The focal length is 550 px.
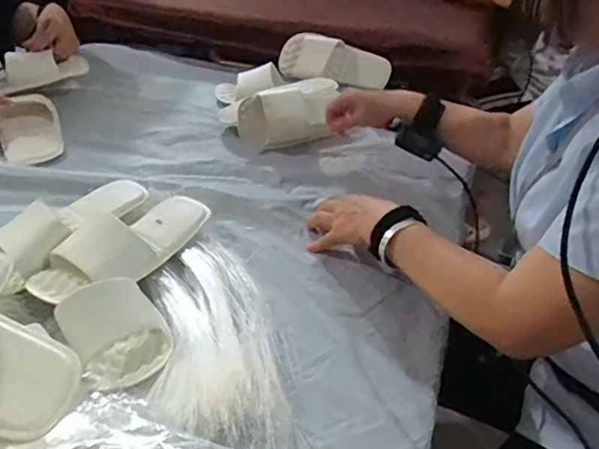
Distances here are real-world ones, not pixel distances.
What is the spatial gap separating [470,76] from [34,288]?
2.908 ft

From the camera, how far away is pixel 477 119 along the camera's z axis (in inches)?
32.60

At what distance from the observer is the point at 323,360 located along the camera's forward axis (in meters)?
0.58

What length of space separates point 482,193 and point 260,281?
446 mm

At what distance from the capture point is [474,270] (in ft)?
1.81

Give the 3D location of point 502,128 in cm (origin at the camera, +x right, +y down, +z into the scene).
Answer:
(30.2, -14.2, 81.7)

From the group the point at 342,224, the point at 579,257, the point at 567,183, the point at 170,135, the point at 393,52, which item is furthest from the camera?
the point at 393,52

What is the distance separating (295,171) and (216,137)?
164mm

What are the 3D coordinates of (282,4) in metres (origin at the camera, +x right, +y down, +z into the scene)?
(-0.037, -0.486, 1.218)

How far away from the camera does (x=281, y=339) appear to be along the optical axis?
594 mm

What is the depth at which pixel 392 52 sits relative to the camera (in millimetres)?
1121

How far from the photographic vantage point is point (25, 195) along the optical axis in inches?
31.43

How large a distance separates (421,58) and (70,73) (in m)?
0.67

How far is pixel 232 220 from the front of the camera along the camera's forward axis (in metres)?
0.75

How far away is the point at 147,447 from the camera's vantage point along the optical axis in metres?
0.43

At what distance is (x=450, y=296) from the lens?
554 mm

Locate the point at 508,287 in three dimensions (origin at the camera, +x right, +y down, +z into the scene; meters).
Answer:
(0.194, 0.058, 0.511)

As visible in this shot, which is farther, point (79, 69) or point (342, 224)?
point (79, 69)

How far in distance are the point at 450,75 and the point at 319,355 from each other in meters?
0.74

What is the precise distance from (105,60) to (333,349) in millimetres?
847

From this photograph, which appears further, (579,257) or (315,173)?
(315,173)

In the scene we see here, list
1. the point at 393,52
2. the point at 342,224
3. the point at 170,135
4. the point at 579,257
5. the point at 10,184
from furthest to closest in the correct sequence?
the point at 393,52 → the point at 170,135 → the point at 10,184 → the point at 342,224 → the point at 579,257

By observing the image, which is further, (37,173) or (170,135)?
(170,135)
